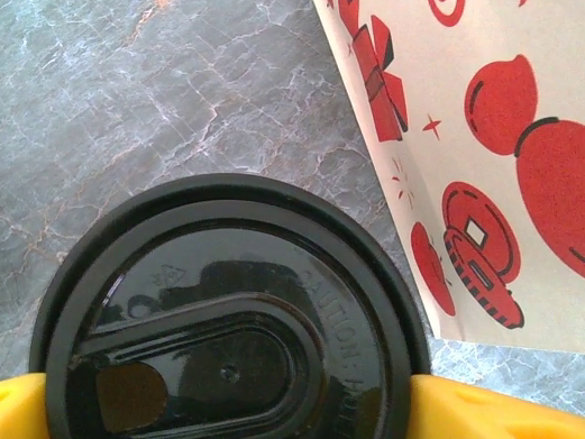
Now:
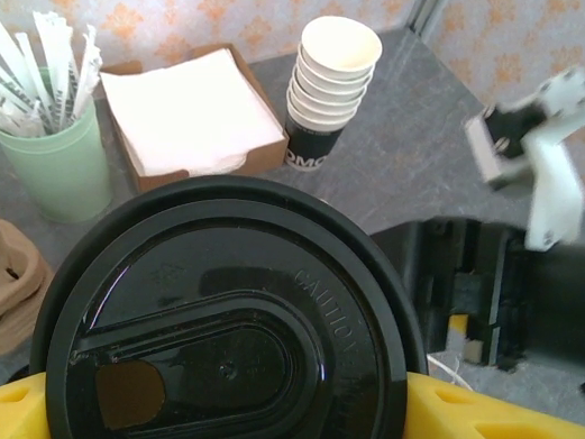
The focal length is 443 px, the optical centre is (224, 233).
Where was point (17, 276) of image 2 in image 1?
out of view
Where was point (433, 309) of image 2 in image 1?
moved
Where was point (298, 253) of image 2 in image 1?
moved
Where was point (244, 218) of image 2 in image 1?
moved
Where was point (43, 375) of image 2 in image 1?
on the gripper
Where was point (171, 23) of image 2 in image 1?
out of view
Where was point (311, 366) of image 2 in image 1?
moved
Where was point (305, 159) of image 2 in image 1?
out of view
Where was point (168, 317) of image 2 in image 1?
moved
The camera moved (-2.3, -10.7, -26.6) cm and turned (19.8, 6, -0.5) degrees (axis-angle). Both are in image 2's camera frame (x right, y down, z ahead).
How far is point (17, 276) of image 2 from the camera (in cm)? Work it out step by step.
In image 1: out of view, so can't triangulate
Depth by eye ~ 44.4 cm
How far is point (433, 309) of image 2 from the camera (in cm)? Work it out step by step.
In image 1: it moved, so can't triangulate
Depth by eye ~ 19.9 cm
